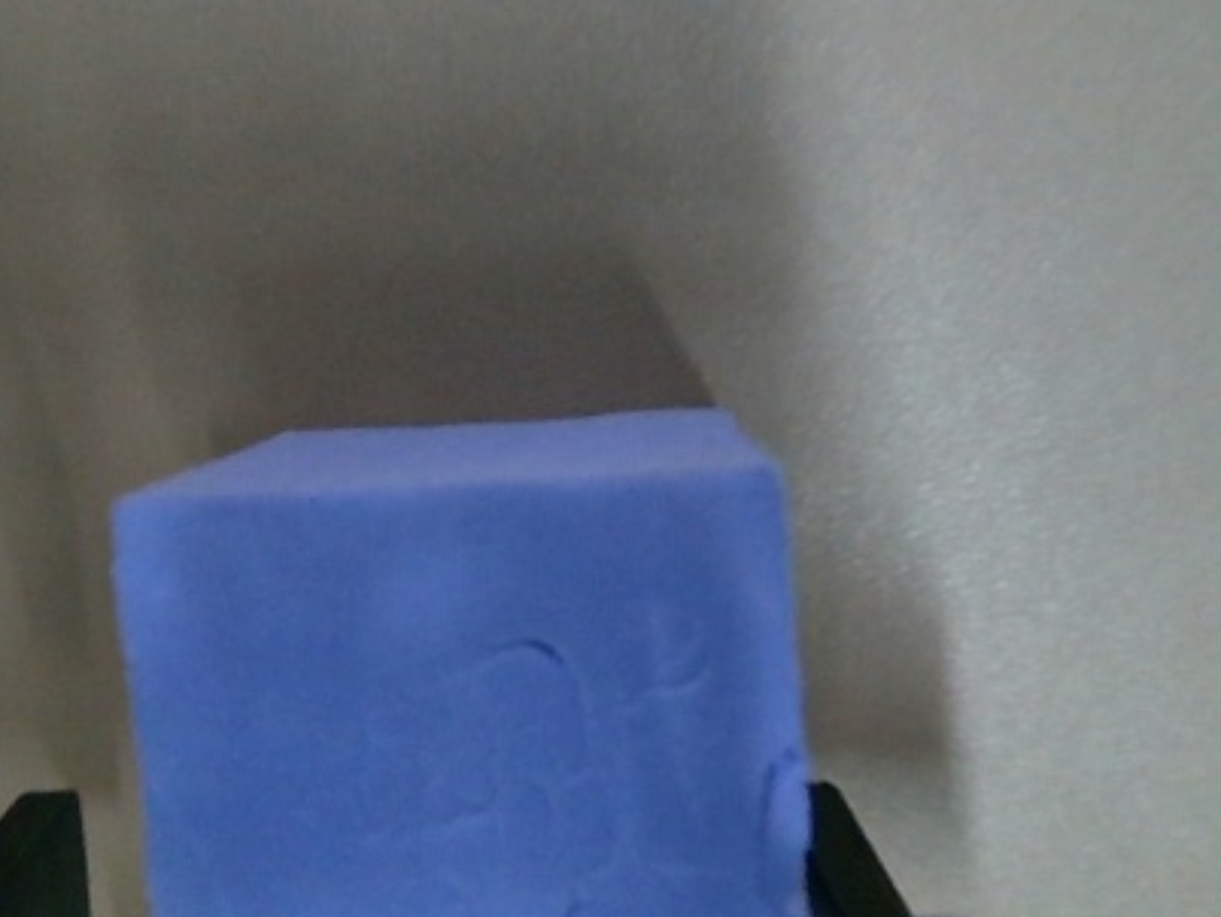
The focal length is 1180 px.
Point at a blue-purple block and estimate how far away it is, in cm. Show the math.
Position in the image: (466, 687)
Edges: (144, 790), (799, 751)
Size in the image = sqrt((799 - 144)^2 + (790 - 751)^2) = 656 px
True size: about 6.0 cm
Depth = focal length * true size / size in the image = 1180 * 6.0 / 656 = 10.8 cm
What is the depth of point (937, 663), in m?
0.152
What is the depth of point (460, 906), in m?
0.106
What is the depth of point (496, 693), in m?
0.106
